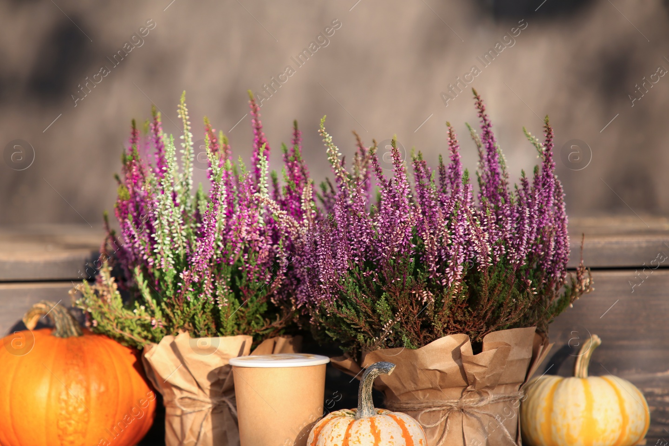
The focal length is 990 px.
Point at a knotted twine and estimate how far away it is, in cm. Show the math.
Location: (464, 409)
Endpoints: (385, 405), (517, 402)
Apparent span = sqrt((517 - 385)^2 + (405 - 402)^2) = 132 px
Actual span: about 9.8 cm
Depth = focal length * actual span / apparent span = 990 * 9.8 / 132 = 73.5 cm
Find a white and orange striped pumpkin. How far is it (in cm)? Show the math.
Location: (583, 411)
Endpoints: (520, 416), (646, 409)
Apparent span = sqrt((646 - 520)^2 + (416 - 409)^2) = 126 px
Actual span: about 10.2 cm
Depth = focal length * actual span / apparent span = 990 * 10.2 / 126 = 80.1 cm
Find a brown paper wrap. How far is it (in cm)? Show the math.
Location: (462, 397)
Endpoints: (334, 364), (518, 404)
Apparent span = sqrt((518 - 334)^2 + (404 - 364)^2) = 188 px
Actual span: about 13.9 cm
Depth = focal length * actual span / apparent span = 990 * 13.9 / 188 = 73.2 cm
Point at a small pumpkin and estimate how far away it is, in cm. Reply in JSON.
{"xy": [60, 391], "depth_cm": 79.6}
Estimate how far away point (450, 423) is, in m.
0.73
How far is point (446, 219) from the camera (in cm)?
73.0
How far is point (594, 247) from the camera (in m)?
0.86
